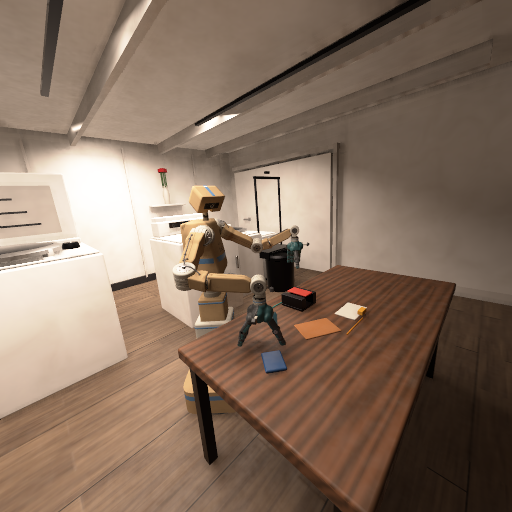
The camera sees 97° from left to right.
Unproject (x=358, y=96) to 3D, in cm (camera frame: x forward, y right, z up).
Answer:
(277.6, 126.6, 197.0)

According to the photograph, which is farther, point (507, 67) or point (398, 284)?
point (507, 67)

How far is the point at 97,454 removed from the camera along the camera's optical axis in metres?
1.39

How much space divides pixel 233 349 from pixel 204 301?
569mm

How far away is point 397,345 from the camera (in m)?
1.01

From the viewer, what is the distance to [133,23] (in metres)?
1.35

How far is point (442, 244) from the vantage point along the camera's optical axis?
306.9 centimetres

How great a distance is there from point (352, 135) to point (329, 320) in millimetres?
3444

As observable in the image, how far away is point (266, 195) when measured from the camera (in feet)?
15.96

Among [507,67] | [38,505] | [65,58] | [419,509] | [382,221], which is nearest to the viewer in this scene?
[419,509]

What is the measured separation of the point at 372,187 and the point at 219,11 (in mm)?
2959

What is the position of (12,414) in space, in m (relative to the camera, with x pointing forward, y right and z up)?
(1.723, -1.866, -1.215)

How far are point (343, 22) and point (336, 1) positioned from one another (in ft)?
0.74

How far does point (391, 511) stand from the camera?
1052 millimetres

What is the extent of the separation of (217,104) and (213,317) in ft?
8.84

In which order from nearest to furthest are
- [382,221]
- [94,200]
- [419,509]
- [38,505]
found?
[419,509] < [38,505] < [382,221] < [94,200]

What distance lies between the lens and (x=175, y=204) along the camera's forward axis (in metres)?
4.66

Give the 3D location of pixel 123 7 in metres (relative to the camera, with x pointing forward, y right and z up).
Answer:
(1.393, -0.821, 1.539)

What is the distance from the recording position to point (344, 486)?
1.754 ft

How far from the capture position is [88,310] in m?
1.98

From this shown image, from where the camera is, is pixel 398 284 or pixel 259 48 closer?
pixel 398 284

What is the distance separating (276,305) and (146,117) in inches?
127.19

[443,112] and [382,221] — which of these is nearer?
[443,112]
